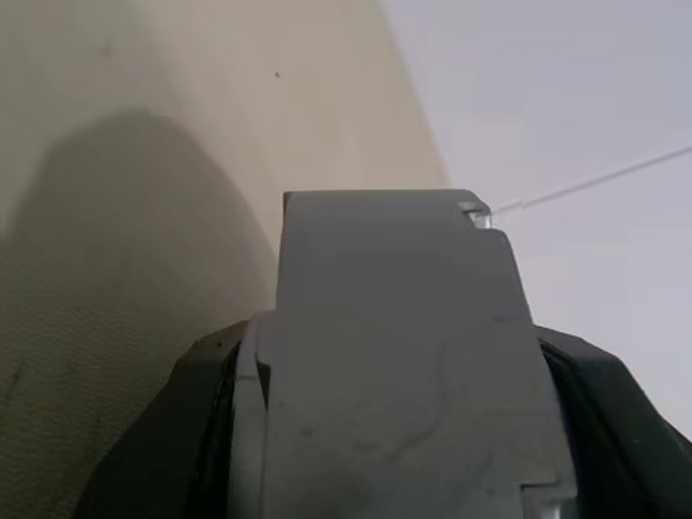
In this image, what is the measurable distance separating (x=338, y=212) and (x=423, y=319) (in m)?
0.029

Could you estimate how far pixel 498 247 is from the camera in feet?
0.292

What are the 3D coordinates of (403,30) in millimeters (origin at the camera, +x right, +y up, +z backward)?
(47, 190, -490)

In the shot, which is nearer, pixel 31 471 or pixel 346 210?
pixel 31 471

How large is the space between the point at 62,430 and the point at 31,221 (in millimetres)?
33

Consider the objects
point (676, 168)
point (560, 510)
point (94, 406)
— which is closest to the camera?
point (560, 510)

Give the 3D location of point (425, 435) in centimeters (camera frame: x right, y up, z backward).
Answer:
(0.9, -2.0, -6.5)

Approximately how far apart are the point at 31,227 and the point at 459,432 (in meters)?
0.070

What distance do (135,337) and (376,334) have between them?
0.154 ft

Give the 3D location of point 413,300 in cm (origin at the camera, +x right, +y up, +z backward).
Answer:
(0.9, -0.6, -7.9)

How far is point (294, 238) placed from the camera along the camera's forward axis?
0.301 ft

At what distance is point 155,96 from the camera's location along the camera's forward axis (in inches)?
5.29

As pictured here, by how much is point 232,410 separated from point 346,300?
0.021 m

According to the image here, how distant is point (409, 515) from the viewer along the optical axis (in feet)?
0.195

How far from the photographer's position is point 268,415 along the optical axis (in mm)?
66

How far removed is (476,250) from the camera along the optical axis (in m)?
0.088

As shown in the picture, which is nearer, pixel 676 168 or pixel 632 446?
pixel 632 446

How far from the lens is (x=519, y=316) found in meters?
0.077

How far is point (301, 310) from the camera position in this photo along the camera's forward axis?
0.078 m

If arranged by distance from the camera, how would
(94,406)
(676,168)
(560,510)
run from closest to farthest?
(560,510) < (94,406) < (676,168)

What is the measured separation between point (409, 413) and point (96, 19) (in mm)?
107

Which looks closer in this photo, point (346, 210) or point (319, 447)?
point (319, 447)

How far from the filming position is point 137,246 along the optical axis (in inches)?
4.30
